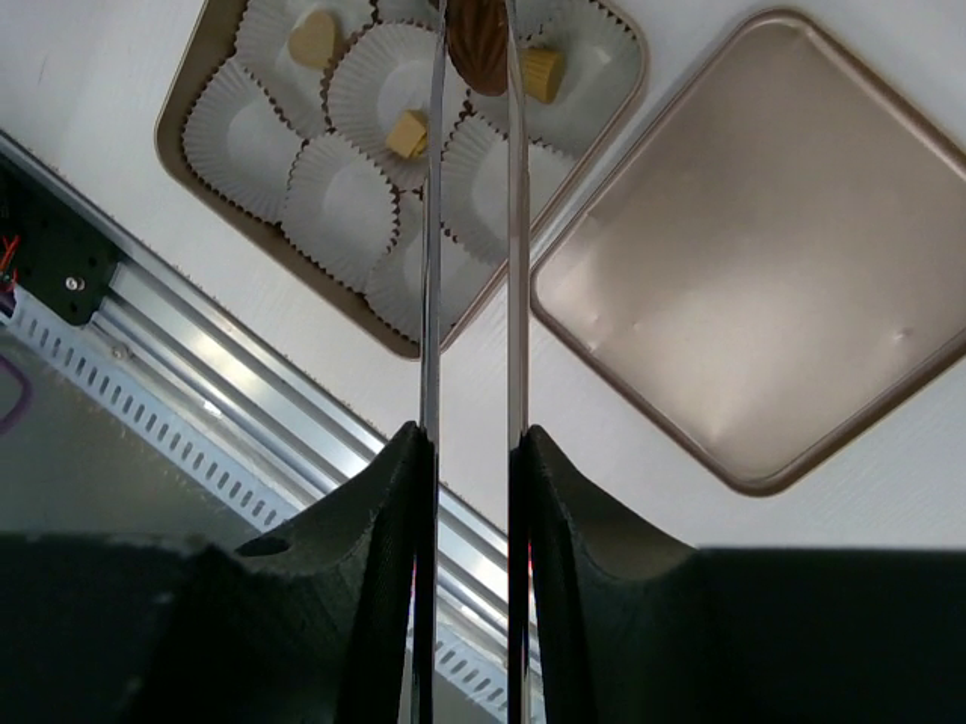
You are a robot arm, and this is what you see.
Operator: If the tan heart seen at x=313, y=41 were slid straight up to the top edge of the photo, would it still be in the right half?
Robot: no
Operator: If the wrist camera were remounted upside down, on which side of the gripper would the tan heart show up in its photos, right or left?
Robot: right
